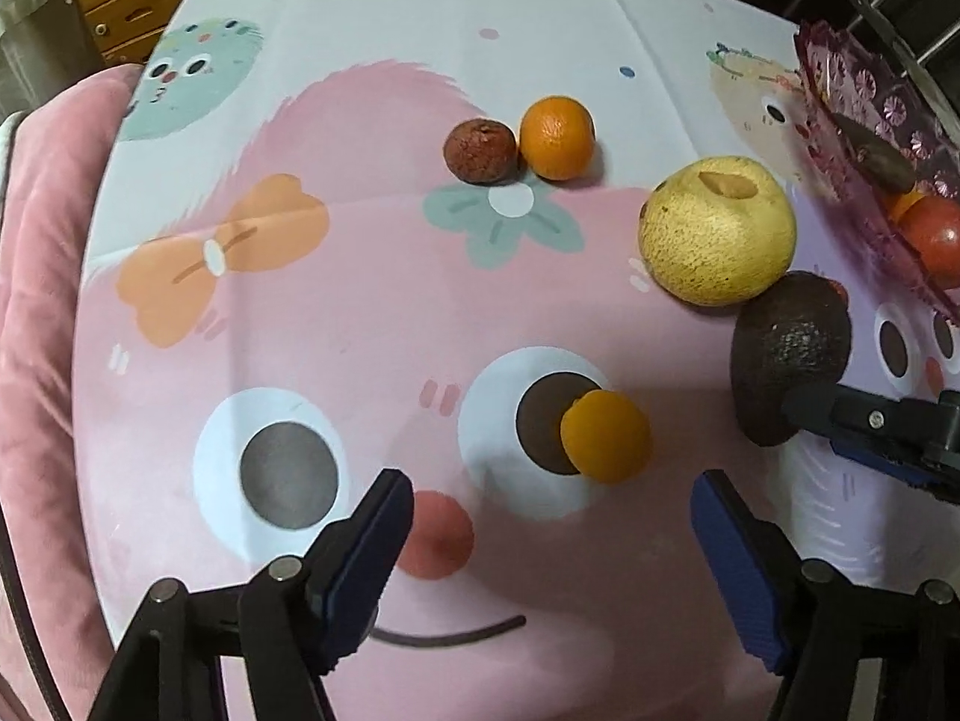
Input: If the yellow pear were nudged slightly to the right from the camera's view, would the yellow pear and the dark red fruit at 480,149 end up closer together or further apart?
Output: further apart
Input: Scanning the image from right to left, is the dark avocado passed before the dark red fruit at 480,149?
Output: yes
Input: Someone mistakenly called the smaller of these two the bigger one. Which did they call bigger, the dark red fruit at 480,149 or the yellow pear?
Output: the dark red fruit
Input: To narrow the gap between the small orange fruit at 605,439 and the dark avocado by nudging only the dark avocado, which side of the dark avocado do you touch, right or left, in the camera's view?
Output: right
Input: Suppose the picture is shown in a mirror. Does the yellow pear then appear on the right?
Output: no
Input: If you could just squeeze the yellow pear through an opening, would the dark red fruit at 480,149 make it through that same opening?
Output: yes
